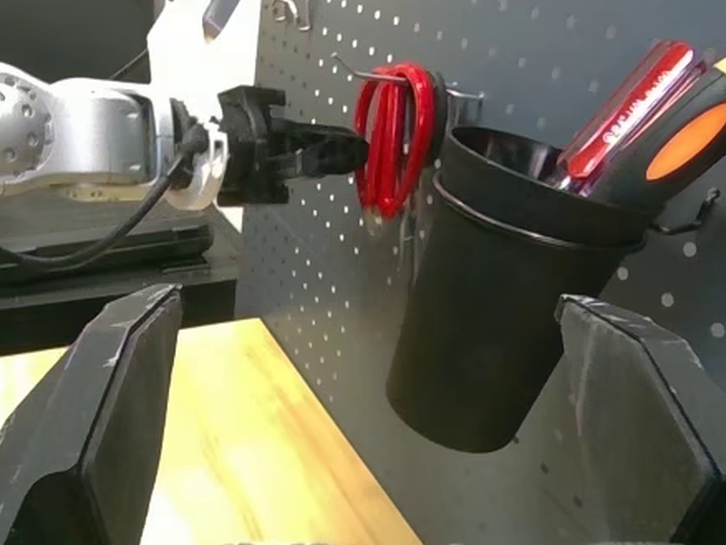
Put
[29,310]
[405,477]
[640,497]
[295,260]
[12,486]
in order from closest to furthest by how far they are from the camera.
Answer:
[12,486] < [640,497] < [405,477] < [295,260] < [29,310]

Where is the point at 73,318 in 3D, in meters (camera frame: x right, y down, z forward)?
(-0.393, 0.063, 0.872)

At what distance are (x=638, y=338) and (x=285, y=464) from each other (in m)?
0.452

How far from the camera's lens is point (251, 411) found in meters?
0.567

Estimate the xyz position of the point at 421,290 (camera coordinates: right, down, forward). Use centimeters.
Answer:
(2.3, 0.7, 26.2)

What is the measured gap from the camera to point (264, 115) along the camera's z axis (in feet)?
1.126

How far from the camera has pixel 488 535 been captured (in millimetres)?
410

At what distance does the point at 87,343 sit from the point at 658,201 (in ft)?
0.632

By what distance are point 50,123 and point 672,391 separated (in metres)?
0.269

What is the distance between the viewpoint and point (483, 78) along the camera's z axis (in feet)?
1.209

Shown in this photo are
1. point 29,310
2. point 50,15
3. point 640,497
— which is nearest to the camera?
point 640,497

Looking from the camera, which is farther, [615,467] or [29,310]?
[29,310]

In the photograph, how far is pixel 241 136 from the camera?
33.2cm

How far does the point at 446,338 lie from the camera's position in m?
0.255

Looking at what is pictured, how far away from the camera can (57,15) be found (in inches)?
50.43

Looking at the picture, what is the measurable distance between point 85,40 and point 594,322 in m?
1.423

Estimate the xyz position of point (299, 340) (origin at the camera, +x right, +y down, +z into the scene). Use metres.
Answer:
(-0.060, 0.063, 0.616)

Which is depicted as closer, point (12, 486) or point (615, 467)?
point (12, 486)

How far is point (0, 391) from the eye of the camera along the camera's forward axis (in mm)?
524

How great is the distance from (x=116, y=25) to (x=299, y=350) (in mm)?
996

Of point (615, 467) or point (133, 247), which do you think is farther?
point (133, 247)

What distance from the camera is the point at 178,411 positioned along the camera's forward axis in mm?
550
